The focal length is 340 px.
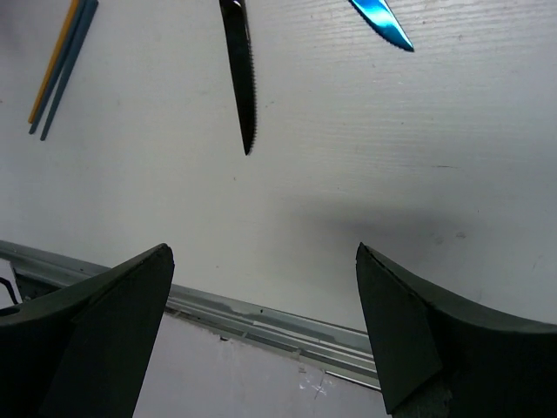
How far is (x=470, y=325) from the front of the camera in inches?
2.58

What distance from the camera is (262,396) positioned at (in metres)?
0.39

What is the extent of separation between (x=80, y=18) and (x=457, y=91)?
33.4cm

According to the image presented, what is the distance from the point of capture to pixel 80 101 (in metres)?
0.36

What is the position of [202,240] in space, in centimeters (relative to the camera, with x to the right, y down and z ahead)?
(-7.9, 2.7, 35.3)

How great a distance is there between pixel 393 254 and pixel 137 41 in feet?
0.95

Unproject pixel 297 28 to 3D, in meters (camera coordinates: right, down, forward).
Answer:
(0.013, -0.133, 0.243)

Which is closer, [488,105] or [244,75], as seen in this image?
[488,105]

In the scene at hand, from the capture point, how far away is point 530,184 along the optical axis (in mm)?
217

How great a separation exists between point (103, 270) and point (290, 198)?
302 millimetres

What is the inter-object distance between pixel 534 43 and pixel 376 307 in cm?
18.7

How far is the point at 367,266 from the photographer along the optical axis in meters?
0.13

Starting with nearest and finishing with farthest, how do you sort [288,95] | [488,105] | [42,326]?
[42,326] → [488,105] → [288,95]

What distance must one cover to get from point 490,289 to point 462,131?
11.9 centimetres

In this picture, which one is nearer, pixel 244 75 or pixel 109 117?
pixel 244 75

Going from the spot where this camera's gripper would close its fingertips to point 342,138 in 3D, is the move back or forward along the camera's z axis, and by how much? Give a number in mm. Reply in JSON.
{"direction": "forward", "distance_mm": 107}

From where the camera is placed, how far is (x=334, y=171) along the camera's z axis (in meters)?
0.27

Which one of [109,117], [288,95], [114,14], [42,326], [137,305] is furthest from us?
[109,117]

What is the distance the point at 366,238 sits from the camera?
0.28 meters

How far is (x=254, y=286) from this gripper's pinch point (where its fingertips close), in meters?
0.20

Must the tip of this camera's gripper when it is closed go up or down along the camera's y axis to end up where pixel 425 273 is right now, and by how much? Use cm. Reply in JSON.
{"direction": "down", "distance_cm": 3.0}

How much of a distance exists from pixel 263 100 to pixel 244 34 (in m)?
0.05

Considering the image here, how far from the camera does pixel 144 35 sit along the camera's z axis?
0.30m

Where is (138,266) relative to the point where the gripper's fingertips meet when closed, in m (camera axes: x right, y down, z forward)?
(-0.041, 0.001, -0.036)

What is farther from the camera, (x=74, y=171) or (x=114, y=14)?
(x=74, y=171)

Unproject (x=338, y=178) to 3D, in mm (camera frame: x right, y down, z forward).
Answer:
(47, -28, 269)

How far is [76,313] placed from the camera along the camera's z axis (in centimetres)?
7.9
